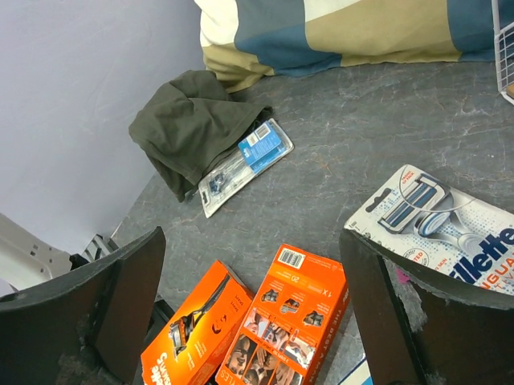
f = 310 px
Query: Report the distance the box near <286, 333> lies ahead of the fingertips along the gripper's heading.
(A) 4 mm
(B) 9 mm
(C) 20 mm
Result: C
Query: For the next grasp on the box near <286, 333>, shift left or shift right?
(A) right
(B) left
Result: A
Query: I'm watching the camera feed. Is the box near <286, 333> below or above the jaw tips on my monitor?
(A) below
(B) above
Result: A
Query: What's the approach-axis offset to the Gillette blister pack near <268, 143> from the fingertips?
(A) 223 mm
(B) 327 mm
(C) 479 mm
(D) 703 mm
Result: B
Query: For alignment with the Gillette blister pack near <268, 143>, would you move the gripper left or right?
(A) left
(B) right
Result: B
